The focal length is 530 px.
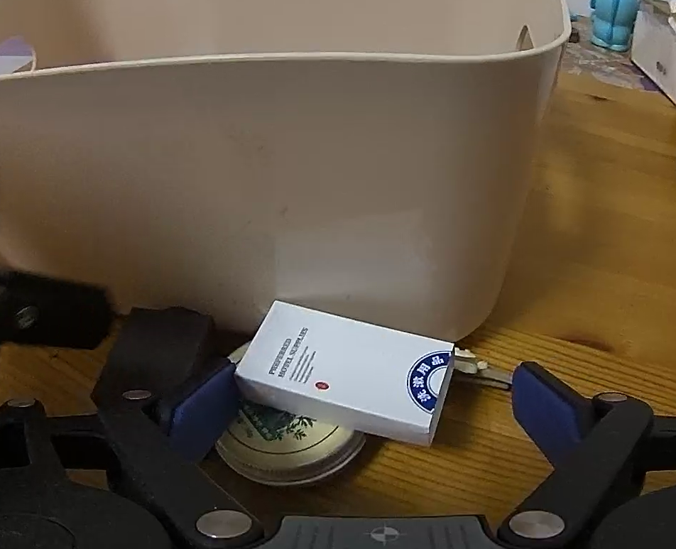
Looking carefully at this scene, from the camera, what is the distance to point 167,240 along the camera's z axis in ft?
0.52

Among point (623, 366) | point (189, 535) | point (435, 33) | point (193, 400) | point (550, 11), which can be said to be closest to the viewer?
point (189, 535)

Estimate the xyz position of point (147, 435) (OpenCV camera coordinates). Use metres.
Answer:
(-0.032, 0.027, 0.082)

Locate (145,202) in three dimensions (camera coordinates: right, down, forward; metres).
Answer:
(-0.056, -0.020, 0.147)

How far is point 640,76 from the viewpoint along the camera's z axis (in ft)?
1.24

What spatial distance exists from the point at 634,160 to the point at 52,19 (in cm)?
38.6

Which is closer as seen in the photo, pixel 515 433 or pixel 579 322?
pixel 515 433

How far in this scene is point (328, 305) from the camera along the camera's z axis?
6.68 inches

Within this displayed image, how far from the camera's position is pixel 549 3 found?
0.16m

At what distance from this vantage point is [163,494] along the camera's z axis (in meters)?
0.07

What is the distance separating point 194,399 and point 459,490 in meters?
0.09

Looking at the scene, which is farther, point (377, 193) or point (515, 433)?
point (515, 433)

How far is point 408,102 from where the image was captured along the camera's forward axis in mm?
111

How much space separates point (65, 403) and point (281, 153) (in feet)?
0.45

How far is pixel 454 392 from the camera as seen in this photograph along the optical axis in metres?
0.18

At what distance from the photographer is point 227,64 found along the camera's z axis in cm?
10.9

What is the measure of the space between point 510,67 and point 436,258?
60 millimetres
